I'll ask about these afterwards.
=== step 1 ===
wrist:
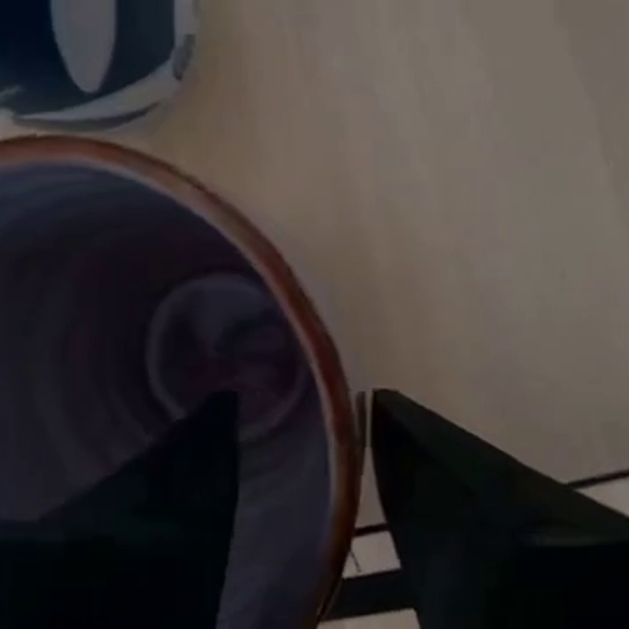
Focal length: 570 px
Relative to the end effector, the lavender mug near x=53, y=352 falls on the left.
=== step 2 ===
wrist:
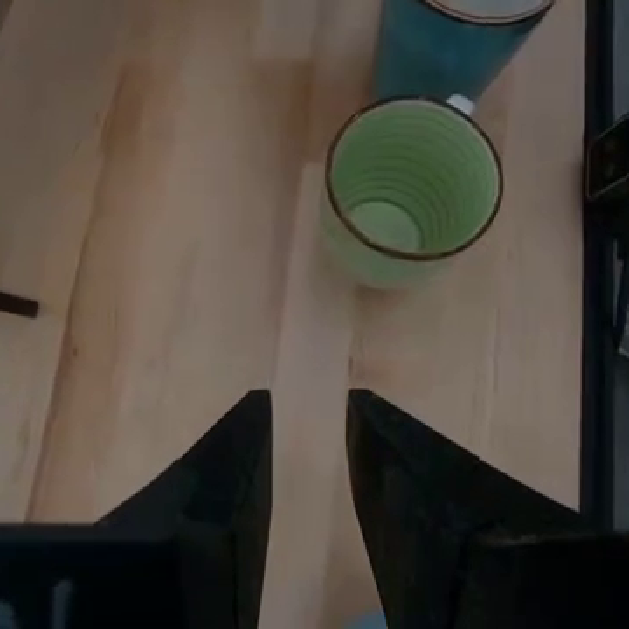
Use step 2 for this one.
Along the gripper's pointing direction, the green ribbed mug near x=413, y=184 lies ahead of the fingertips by 10.0 in.
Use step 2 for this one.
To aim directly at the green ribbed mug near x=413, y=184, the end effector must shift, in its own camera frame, up.
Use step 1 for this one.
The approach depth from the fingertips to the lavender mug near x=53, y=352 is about 0.8 in.
